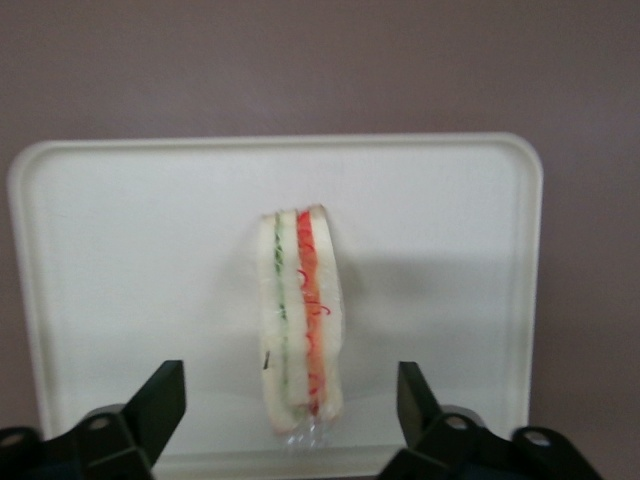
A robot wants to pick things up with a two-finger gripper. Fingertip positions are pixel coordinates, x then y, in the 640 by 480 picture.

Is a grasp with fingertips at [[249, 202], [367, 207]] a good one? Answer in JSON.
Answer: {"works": false, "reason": "slips"}

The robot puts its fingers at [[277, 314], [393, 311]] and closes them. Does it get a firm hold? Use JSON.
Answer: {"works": false, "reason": "finger_hits_object"}

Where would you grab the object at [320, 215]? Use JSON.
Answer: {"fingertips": [[230, 348], [375, 324]]}

